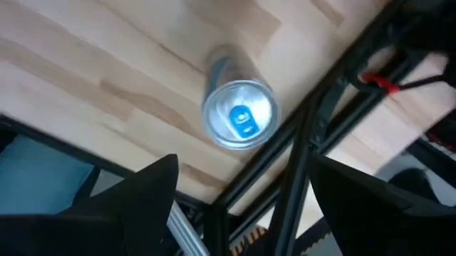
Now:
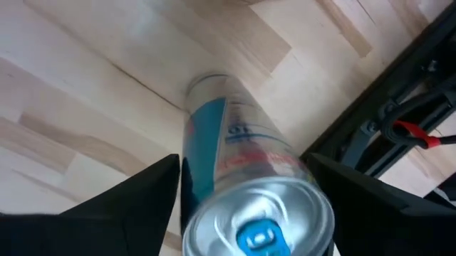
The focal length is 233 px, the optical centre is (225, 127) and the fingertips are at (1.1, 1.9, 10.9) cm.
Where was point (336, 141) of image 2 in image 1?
[318, 94]
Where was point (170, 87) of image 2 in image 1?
[197, 58]
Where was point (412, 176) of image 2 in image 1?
[396, 125]
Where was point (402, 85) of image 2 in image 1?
[368, 46]
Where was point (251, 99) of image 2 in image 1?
[249, 60]
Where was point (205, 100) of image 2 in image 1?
[215, 60]
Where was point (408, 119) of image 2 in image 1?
[378, 75]
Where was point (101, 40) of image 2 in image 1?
[152, 29]
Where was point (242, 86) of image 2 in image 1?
[245, 54]
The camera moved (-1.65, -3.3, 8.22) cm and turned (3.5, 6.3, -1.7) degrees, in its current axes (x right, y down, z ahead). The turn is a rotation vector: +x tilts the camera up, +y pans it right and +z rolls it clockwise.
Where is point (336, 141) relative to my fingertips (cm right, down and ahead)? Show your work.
Same point in image 1: (318, 94)
Lens distortion: small
Corrected for the turn = (318, 94) rotated by (-3.5, -6.3, 1.7) degrees = (290, 112)
Shift in x = 290 - 336 = -46 px
Pixels from centre = 290 - 225 = 65 px
Depth = (focal length * move right - pixels from centre * move ahead) / shift = (233 * (-1.65) - 65 * 8.22) / (-46) = (-384.45 - 534.3) / (-46) = -918.75 / (-46) = 20.0 cm
Right of the camera = (x - centre x) * depth / focal length = (336 - 225) * 20.0 / 233 = 9.5 cm
Down from the camera = (y - centre y) * depth / focal length = (141 - 127) * 20.0 / 233 = 1.2 cm
Offset = (right, down, depth) - fingertips = (9.5, 1.2, 20.0) - (1.1, 1.9, 10.9) = (8.4, -0.7, 9.1) cm
Would the fingertips close on that exact spot? no
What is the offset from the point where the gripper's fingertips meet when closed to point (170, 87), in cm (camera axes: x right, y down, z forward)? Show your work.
Same point in image 1: (197, 58)
Lens distortion: small
Corrected for the turn = (197, 58) rotated by (-3.5, -6.3, 1.7) degrees = (173, 71)
Shift in y = 71 - 87 = -16 px
Pixels from centre = 71 - 127 = -56 px
Depth = (focal length * move down - pixels from centre * move ahead) / shift = (233 * (-3.3) - (-56) * 8.22) / (-16) = (-768.9 - (-460.32)) / (-16) = -308.58 / (-16) = 19.3 cm
Right of the camera = (x - centre x) * depth / focal length = (170 - 225) * 19.3 / 233 = -4.6 cm
Down from the camera = (y - centre y) * depth / focal length = (87 - 127) * 19.3 / 233 = -3.3 cm
Offset = (right, down, depth) - fingertips = (-4.6, -3.3, 19.3) - (1.1, 1.9, 10.9) = (-5.7, -5.2, 8.4) cm
Would the fingertips close on that exact spot? no
